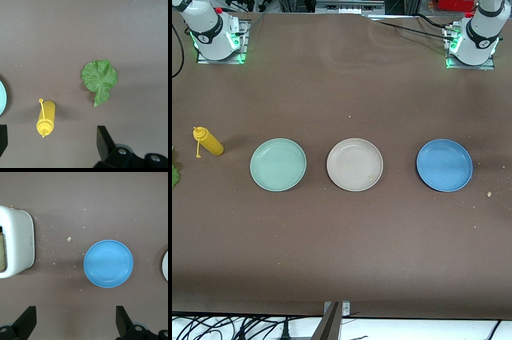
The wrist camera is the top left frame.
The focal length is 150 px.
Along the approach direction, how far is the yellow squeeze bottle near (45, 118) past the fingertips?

around 0.250 m

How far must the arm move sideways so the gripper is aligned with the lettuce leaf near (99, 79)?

right 0.137 m

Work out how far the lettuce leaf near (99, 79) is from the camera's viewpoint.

around 0.527 m

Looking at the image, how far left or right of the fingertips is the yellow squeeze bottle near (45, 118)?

left 0.036 m

